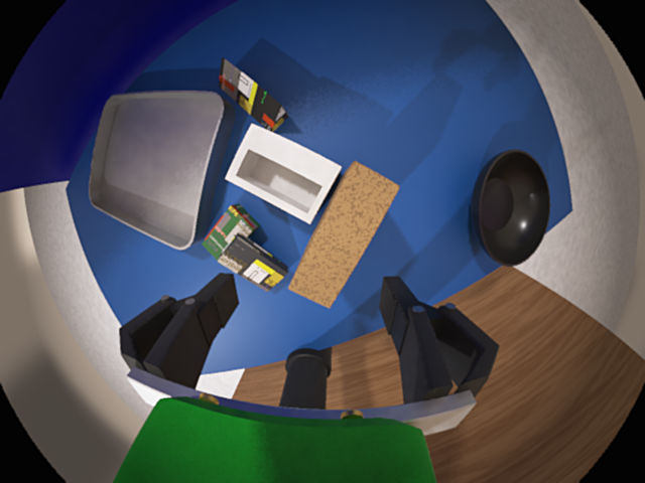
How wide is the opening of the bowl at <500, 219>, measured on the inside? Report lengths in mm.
171 mm
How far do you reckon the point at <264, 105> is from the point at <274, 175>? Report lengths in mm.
101 mm
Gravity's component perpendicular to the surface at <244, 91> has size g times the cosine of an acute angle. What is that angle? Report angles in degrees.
52°
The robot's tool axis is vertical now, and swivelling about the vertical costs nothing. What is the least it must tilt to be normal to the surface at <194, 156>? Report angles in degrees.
0°
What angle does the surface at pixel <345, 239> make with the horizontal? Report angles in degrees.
0°
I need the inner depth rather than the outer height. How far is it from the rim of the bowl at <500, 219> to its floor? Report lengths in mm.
60 mm
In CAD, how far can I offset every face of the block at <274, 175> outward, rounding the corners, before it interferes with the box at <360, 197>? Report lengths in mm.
6 mm
